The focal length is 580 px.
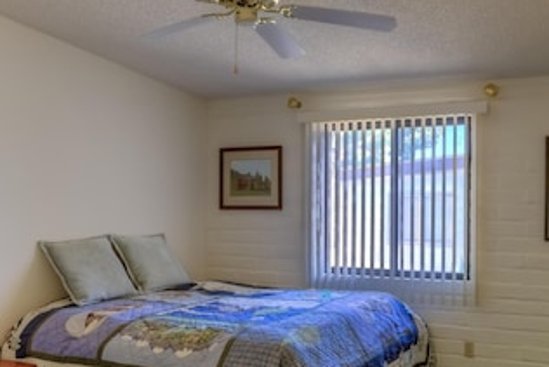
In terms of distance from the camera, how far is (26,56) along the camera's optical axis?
144 inches

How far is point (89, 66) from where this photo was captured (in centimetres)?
410

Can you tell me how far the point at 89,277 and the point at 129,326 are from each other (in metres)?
0.71

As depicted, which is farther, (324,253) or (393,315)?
(324,253)

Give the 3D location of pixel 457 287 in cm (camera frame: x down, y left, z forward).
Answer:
(77, -136, 417)

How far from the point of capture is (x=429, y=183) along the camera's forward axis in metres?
4.28

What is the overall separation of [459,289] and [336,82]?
5.99ft

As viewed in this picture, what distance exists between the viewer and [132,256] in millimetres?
4175

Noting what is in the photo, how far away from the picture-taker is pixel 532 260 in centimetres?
397

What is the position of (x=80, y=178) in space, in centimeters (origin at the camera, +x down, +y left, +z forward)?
(-3, 125, 403)

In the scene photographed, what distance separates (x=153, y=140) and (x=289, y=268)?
1.50 m

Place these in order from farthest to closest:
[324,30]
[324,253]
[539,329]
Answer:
[324,253]
[539,329]
[324,30]

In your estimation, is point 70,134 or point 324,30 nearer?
point 324,30

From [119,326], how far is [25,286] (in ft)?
2.66

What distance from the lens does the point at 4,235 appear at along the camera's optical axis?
350 cm

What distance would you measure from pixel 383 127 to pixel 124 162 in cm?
195

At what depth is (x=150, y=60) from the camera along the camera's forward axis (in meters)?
4.14

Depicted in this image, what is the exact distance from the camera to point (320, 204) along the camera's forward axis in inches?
186

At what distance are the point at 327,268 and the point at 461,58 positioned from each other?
1969 mm

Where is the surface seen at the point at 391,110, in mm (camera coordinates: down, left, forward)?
(-561, -912, 4429)

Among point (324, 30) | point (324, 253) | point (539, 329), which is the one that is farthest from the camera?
point (324, 253)

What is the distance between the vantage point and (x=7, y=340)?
11.3ft
